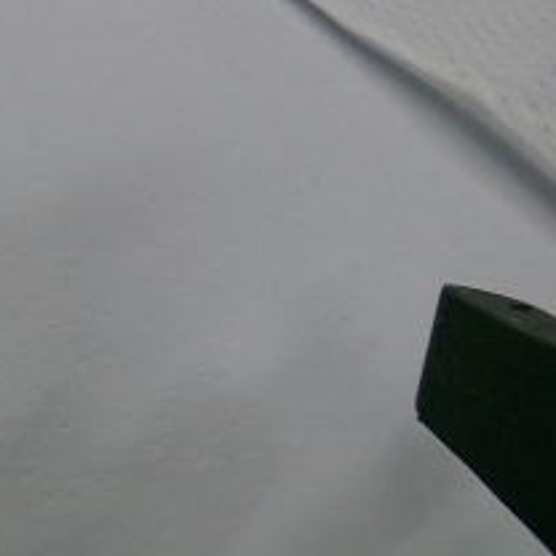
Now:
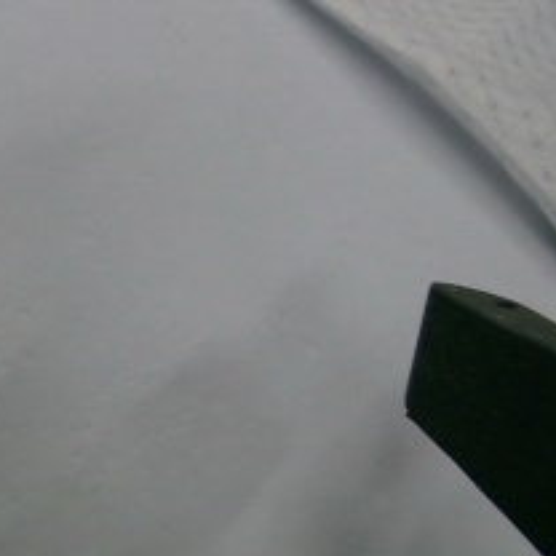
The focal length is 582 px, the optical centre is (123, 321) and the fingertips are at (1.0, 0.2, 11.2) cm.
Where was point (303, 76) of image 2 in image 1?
[356, 108]
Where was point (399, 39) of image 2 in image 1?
[451, 72]
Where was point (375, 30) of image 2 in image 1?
[428, 65]
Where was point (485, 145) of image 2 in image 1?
[538, 167]
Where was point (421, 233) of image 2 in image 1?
[474, 250]
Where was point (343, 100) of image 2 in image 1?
[396, 129]
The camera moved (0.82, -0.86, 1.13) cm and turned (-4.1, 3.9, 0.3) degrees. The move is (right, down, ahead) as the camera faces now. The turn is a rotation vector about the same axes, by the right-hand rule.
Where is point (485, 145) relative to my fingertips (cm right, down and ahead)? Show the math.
Match in image 1: (538, 167)
Lens distortion: small
Without the rotation = (538, 167) rotated by (4.1, -3.9, -0.3) degrees = (488, 127)
Shift in y = 127 - 145 = -18 px
Pixels from centre = 127 - 321 = -194 px
Depth = (focal length × move down - pixels from centre × move ahead) / shift = (582 × (-0.86) - (-194) × 1.13) / (-18) = (-500.52 - (-219.22)) / (-18) = -281.3 / (-18) = 15.6 cm
Right of the camera = (x - centre x) × depth / focal length = (485 - 123) × 15.6 / 582 = 9.7 cm
Down from the camera = (y - centre y) × depth / focal length = (145 - 321) × 15.6 / 582 = -4.7 cm
Offset = (right, down, depth) - fingertips = (9.7, -4.7, 15.6) - (1.0, 0.2, 11.2) = (8.7, -4.9, 4.4) cm
Would closing now pinch that exact spot? no
